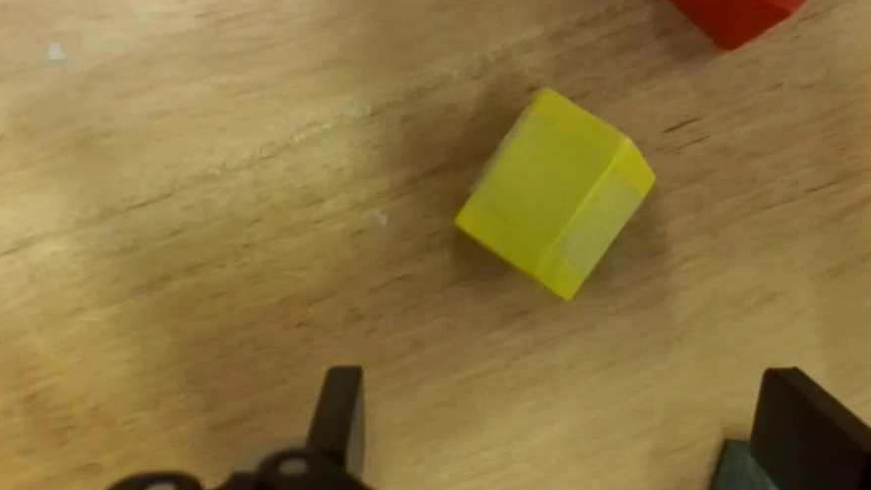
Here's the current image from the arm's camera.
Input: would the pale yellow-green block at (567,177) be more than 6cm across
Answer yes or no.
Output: no
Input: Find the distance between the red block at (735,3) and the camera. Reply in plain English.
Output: Approximately 18.2cm.
